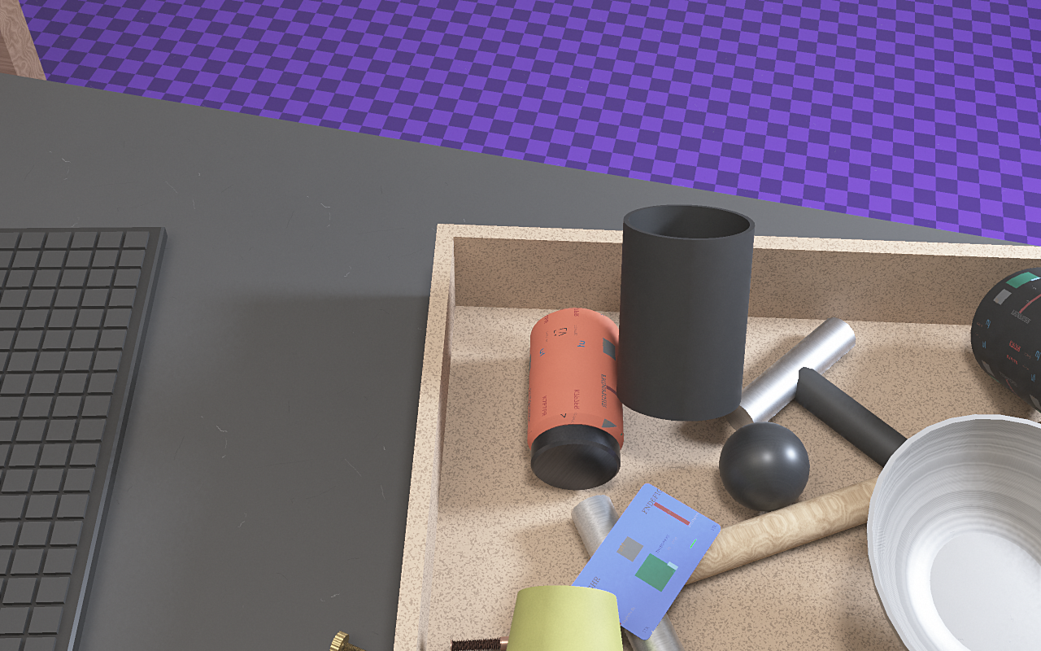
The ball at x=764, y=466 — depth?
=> 71.7 centimeters
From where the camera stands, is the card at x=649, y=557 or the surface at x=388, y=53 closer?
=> The card at x=649, y=557
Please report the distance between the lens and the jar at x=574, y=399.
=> 73.6 centimeters
